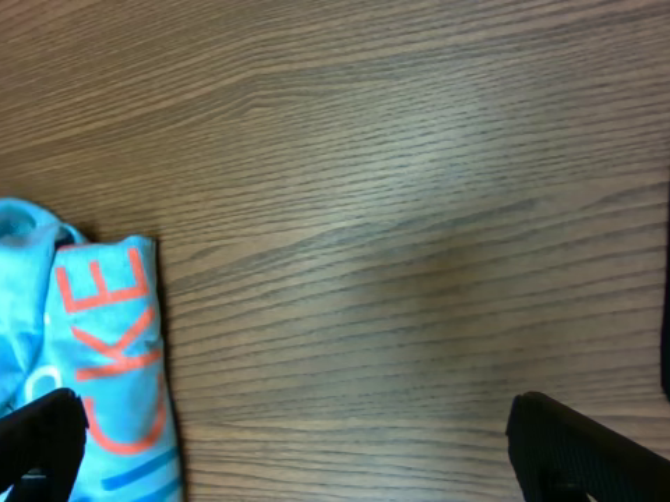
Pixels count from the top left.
The cloth at pixel (18, 307): still ahead of the fingertips after they advance 10 centimeters in the direction they face? (yes/no) -> yes
Would you say the cloth at pixel (18, 307) is left or right of the gripper? -> left
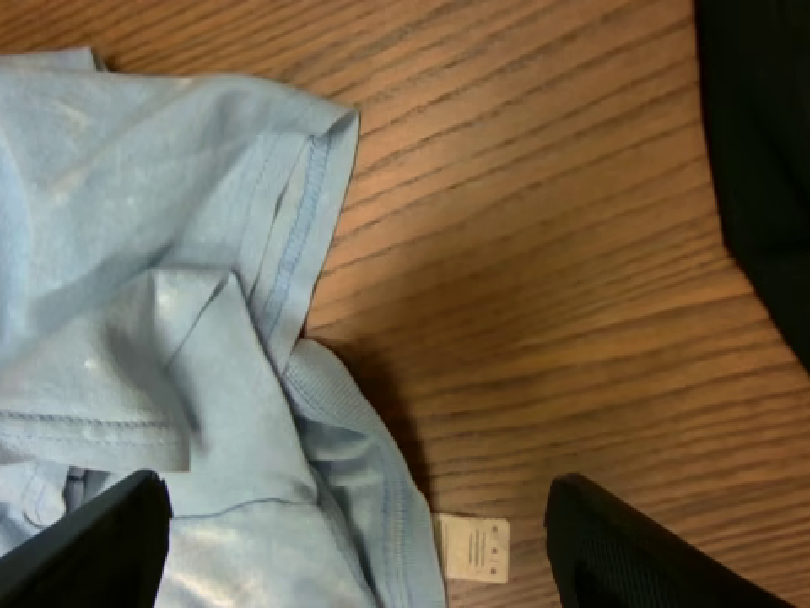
The small white tag: still ahead of the fingertips after they advance 6 centimeters in the direction they face? (yes/no) -> yes
Would you say the cloth at pixel (70, 267) is left or right of the gripper? -> left
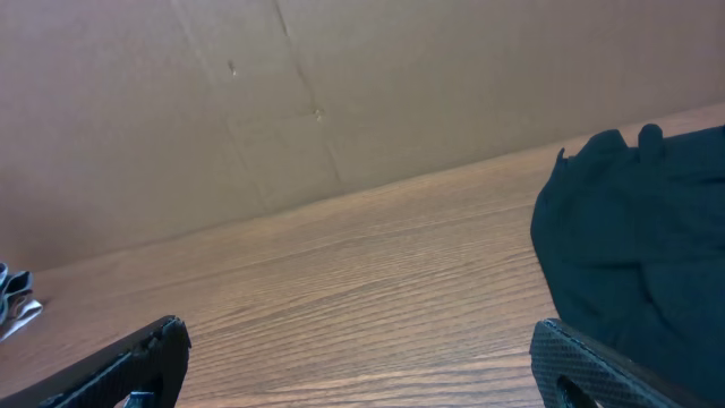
The cloth at pixel (628, 224): still ahead of the fingertips after they advance 10 centimeters in the direction they face? (yes/no) -> yes
Would you say the cloth at pixel (628, 224) is left or right of the gripper? -> right
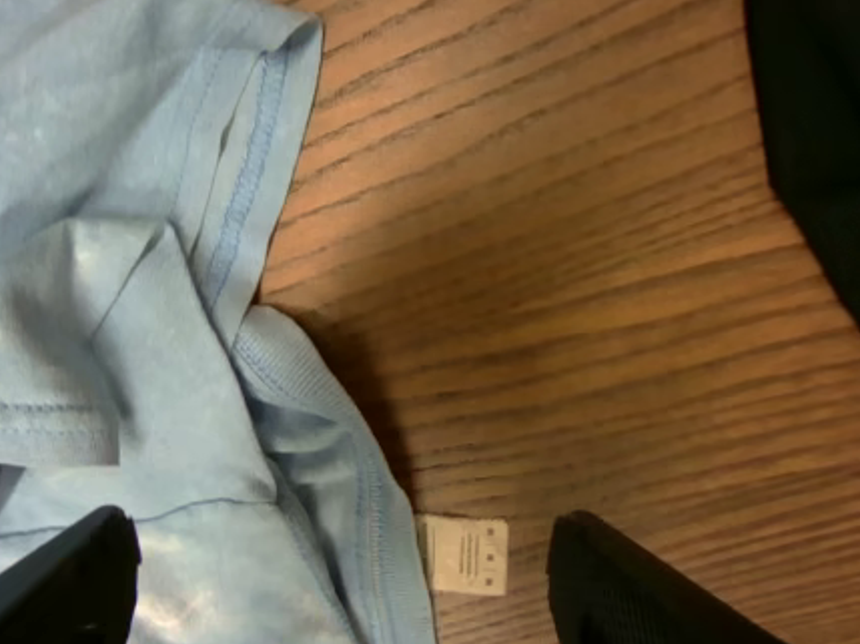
The cloth at pixel (1, 147): still ahead of the fingertips after they advance 20 centimeters in the direction they face? (yes/no) -> no
Would you say the cloth at pixel (1, 147) is left or right of the gripper? -> left
